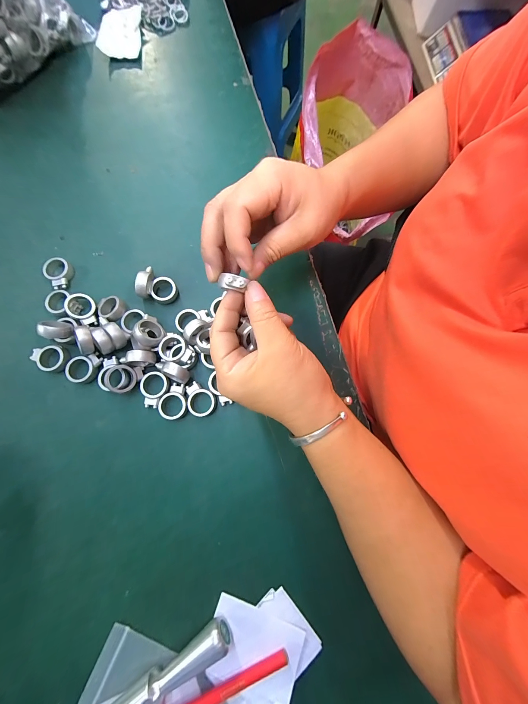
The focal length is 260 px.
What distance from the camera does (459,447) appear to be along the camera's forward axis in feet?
0.461

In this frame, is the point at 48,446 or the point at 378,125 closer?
the point at 48,446

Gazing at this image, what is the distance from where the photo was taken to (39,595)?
21.4 cm

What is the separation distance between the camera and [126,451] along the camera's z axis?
0.239 meters

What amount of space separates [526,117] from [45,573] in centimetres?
46.3

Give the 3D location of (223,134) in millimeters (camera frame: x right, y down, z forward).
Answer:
(-50, -268, 314)

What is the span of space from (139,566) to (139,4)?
25.60 inches

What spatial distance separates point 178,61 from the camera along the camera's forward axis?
333 millimetres

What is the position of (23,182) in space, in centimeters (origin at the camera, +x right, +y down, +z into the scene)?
(-27.7, -19.6, 29.4)

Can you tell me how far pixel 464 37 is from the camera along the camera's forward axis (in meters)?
0.961

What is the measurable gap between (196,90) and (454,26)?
4.411 ft

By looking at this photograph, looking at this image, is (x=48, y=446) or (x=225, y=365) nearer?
(x=225, y=365)

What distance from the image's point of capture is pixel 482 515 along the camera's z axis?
133 mm

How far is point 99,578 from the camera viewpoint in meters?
0.217

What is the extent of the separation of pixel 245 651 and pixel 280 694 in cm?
3.9

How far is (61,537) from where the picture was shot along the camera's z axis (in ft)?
0.730

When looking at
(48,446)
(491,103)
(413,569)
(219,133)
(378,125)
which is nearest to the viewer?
(413,569)

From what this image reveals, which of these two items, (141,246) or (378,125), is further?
(378,125)

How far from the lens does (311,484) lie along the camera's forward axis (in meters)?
0.235

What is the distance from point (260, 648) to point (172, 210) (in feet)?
1.383

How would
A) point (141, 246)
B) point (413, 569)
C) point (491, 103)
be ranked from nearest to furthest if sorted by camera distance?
point (413, 569) → point (491, 103) → point (141, 246)

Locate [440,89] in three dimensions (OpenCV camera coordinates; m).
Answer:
(0.163, -0.243, 0.236)

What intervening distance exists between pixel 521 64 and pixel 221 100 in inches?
12.33
